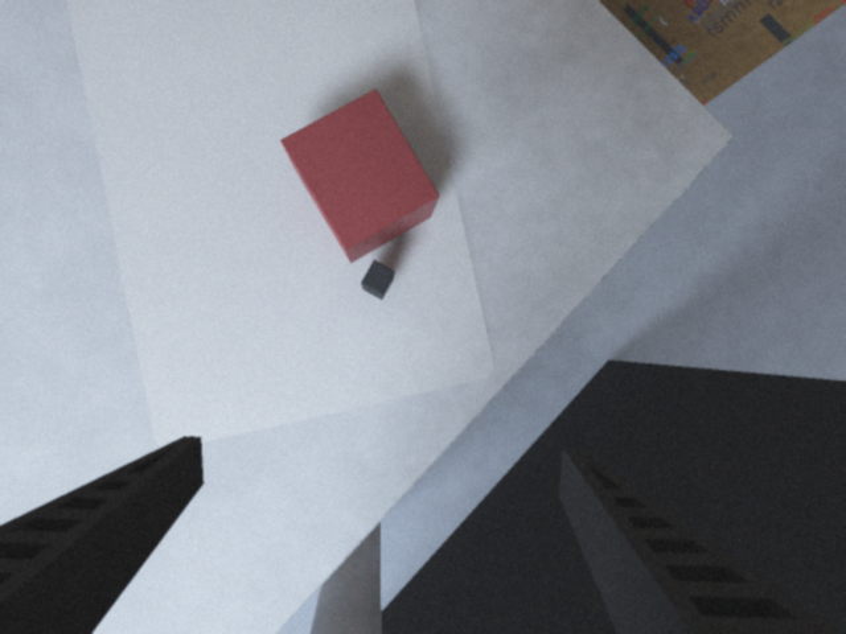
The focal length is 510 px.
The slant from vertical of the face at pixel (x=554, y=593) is 0°.
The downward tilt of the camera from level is 85°.
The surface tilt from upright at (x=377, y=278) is 90°.
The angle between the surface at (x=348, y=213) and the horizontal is 0°.
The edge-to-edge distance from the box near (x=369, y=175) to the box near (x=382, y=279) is 1.3 centimetres.
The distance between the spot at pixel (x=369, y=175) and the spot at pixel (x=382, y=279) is 6.9 centimetres.
